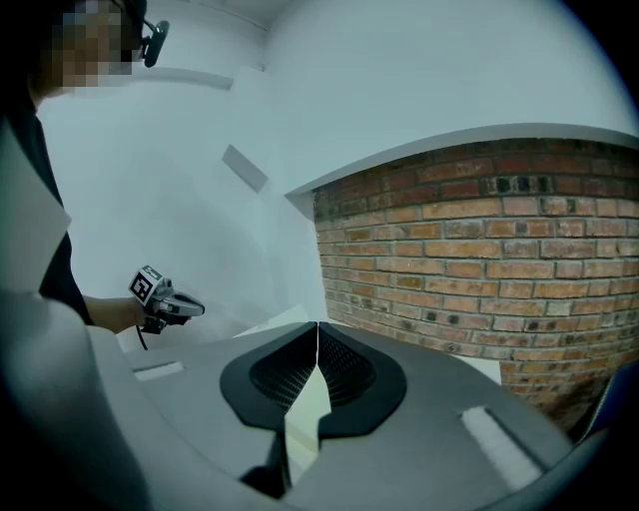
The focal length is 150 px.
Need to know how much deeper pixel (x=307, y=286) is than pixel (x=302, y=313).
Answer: Looks like 20.4 centimeters.
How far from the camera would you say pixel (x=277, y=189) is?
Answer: Maybe 61.2 centimeters.
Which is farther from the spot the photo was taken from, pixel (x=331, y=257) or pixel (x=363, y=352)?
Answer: Looks like pixel (x=331, y=257).
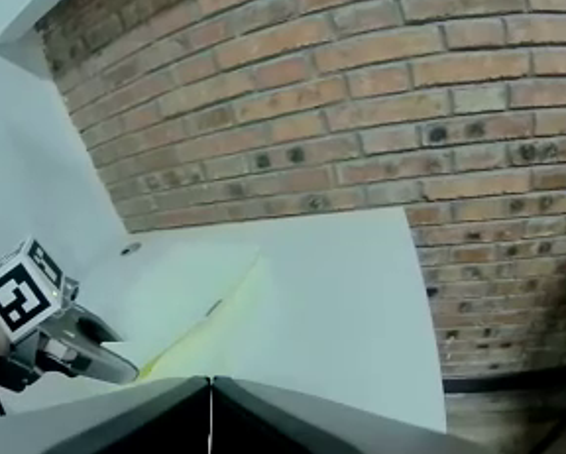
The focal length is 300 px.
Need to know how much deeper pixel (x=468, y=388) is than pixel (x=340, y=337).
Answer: Looks like 56.6 centimeters.
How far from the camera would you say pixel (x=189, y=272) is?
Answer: Maybe 61.9 centimeters.
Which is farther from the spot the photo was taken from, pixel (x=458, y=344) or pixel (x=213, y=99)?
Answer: Looks like pixel (x=458, y=344).
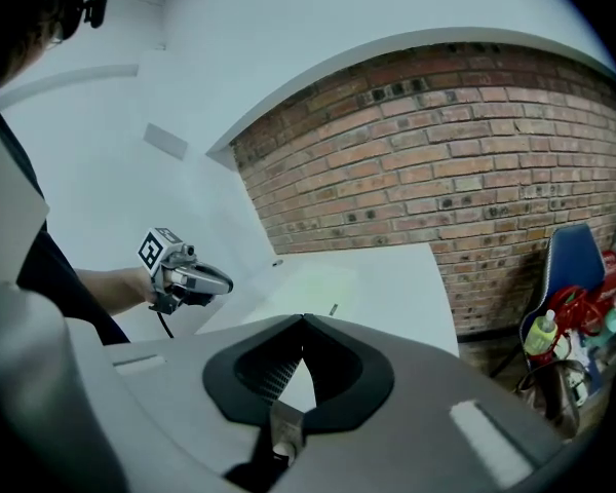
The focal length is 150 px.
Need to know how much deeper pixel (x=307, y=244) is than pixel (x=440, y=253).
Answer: Looks like 27.6 centimeters.
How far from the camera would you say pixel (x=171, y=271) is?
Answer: Maybe 21.7 centimeters.
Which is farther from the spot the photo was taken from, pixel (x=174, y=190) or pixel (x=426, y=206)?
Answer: Looks like pixel (x=174, y=190).
